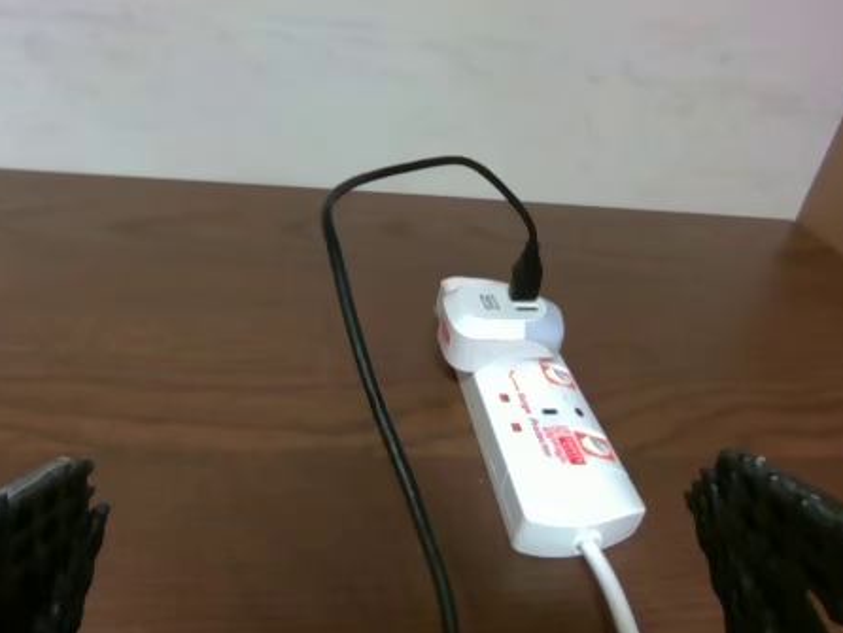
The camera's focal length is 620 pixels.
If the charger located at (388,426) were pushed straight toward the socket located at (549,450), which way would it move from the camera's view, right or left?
right
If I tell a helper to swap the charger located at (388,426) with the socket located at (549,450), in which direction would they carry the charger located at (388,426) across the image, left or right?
right
